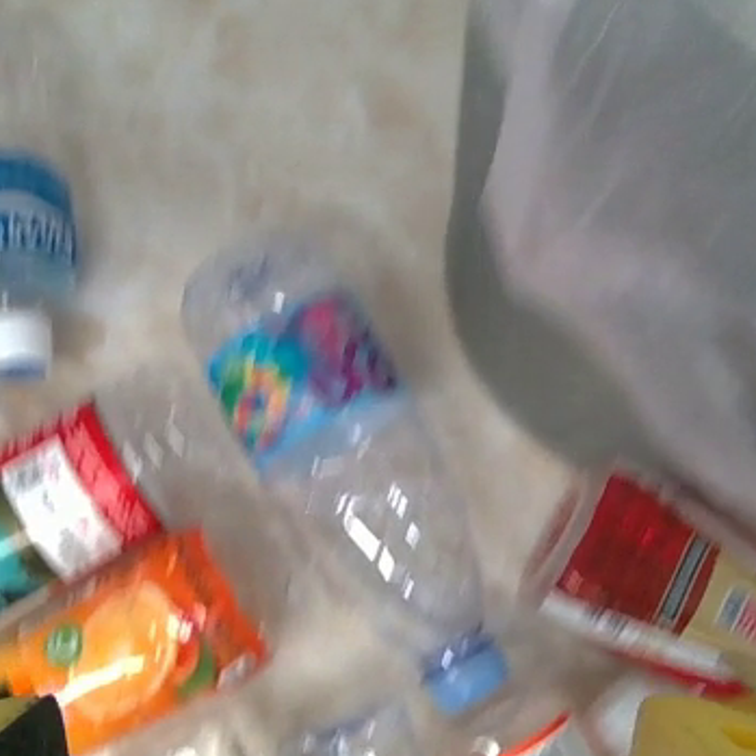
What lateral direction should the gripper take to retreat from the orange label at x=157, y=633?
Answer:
Right
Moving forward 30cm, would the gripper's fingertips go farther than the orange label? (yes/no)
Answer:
Yes
